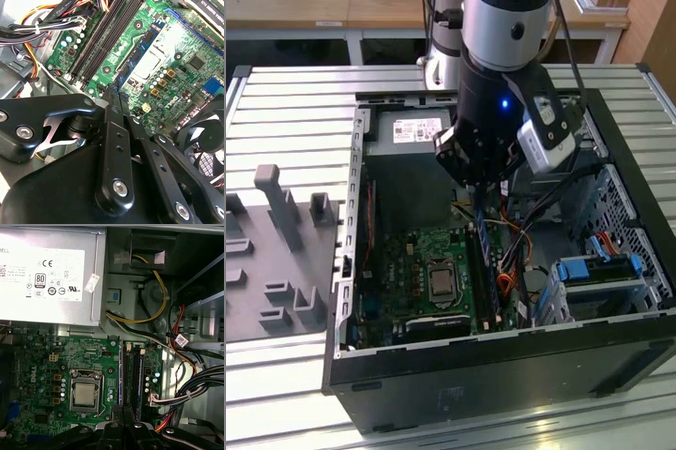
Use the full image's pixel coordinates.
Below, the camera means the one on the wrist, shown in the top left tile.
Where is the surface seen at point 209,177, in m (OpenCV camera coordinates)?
(0.108, 0.072, 0.211)

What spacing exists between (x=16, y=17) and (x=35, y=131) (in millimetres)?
249

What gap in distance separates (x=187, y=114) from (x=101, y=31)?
0.657ft

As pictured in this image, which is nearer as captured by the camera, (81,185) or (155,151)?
(81,185)

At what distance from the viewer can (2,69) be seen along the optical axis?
207 millimetres

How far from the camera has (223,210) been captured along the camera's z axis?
0.082 meters

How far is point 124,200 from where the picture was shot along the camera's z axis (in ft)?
0.198

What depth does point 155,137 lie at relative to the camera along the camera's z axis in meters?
0.119

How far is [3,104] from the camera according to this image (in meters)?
0.078

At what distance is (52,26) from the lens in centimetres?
18.8

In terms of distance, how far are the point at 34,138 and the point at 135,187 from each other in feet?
0.147

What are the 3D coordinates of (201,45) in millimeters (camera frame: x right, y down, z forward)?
(126, -94, 267)

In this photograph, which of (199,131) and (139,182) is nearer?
(139,182)

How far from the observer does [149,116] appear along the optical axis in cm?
32.7

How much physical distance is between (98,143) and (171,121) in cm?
26.7

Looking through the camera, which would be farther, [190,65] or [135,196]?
[190,65]

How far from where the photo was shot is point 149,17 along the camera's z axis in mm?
244
